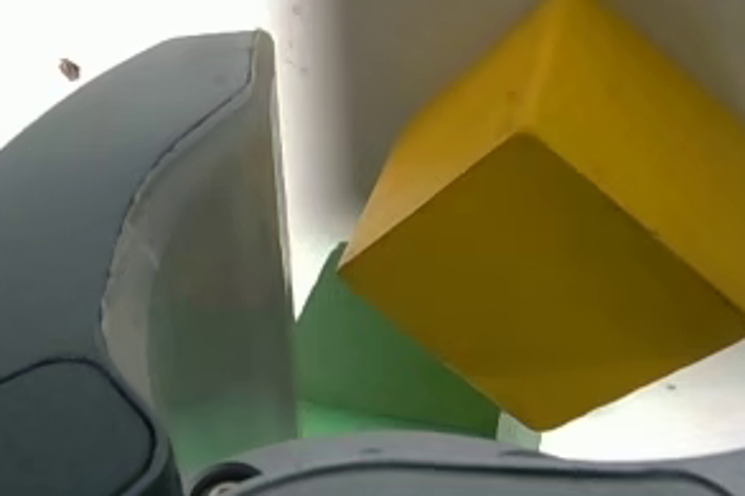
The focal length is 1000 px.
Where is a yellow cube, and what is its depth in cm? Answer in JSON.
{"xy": [563, 222], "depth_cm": 12.4}
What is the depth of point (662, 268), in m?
0.122
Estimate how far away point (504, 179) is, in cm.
12.4
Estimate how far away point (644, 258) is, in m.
0.122
